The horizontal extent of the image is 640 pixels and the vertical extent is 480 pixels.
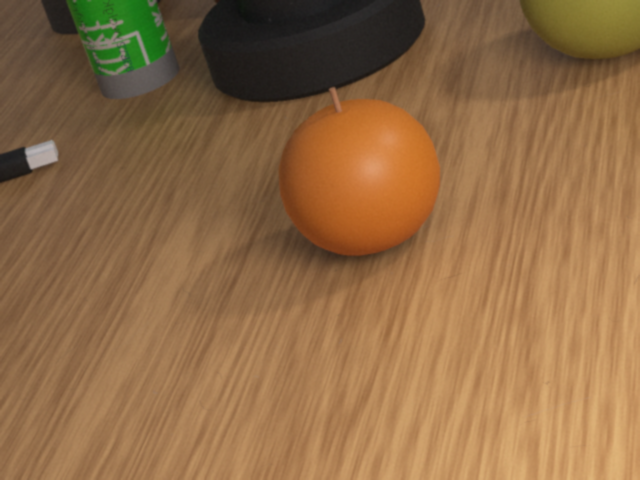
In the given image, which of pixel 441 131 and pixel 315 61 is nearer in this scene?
pixel 441 131

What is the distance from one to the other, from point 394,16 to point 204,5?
0.702ft

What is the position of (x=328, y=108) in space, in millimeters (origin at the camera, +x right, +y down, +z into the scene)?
(3, -54, 691)

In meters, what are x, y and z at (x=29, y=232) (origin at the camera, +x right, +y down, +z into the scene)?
(-0.142, -0.004, 0.822)

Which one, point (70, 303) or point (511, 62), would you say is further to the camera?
point (511, 62)

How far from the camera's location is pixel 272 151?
824 mm

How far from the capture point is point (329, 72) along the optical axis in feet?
2.826

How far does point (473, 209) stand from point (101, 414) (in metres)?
0.180

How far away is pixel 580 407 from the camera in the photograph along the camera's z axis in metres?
0.565

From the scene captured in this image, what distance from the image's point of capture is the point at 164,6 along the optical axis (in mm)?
1072

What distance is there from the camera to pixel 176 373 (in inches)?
26.06

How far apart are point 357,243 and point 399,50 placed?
223 mm

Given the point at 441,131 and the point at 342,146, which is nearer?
the point at 342,146

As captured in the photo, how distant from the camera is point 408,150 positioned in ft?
2.205

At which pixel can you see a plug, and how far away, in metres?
[26, 160], 0.882 metres

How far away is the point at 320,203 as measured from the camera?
671 millimetres

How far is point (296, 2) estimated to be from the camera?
87.0 centimetres

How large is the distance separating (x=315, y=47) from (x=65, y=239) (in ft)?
0.533
